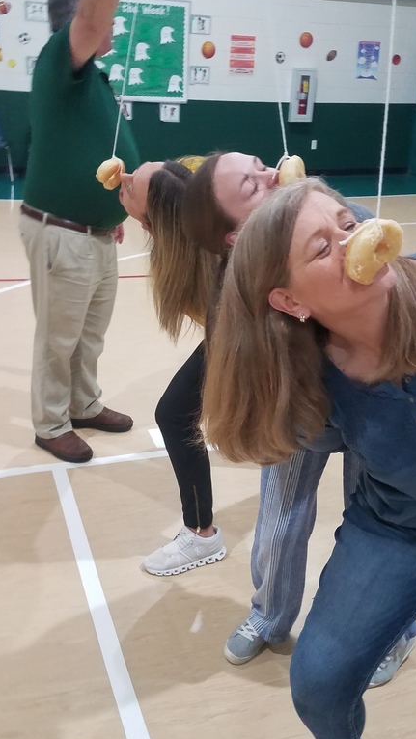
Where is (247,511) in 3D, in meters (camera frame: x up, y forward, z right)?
(-0.48, 2.47, 0.13)

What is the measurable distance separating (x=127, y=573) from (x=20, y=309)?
2305 mm

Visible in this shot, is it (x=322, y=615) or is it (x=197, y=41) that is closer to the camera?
(x=322, y=615)

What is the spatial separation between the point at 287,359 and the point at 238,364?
8cm

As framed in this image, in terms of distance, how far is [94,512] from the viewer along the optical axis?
2420mm

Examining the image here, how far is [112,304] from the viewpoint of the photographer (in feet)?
9.09

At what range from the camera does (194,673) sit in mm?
1806

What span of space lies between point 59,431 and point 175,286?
3.92ft

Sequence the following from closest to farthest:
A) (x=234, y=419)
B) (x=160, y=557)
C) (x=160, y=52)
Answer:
(x=234, y=419) < (x=160, y=557) < (x=160, y=52)

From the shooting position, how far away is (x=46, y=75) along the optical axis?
7.37 feet

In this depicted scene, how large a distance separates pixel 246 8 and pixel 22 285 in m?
5.50

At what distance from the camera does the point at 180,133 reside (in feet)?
28.1

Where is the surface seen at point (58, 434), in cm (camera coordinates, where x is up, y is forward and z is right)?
(-25, 276, -56)

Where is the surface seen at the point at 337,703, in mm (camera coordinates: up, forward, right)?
(-578, 1260, 224)

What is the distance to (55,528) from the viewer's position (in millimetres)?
2331

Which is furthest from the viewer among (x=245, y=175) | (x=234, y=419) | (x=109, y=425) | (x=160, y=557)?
(x=109, y=425)

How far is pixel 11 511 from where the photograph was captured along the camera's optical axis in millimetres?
2403

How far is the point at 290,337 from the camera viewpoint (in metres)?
1.21

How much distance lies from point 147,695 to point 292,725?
1.14 ft

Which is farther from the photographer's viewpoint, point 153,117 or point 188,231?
point 153,117

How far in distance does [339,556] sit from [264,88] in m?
8.28

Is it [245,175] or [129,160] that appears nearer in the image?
[245,175]

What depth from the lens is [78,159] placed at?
235cm
